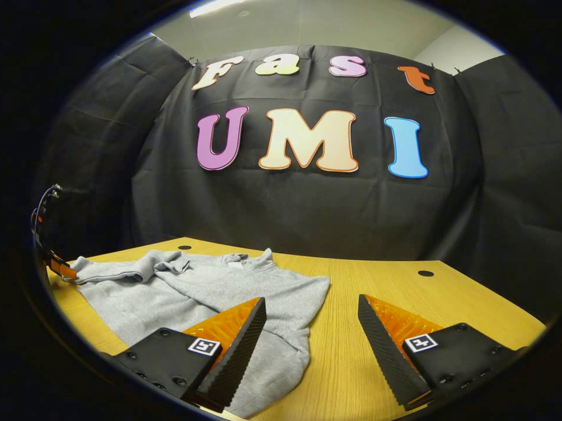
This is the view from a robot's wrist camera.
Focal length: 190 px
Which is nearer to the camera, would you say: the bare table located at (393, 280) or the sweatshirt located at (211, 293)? the sweatshirt
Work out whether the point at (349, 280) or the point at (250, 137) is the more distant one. the point at (250, 137)
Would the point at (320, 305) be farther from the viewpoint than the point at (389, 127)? no
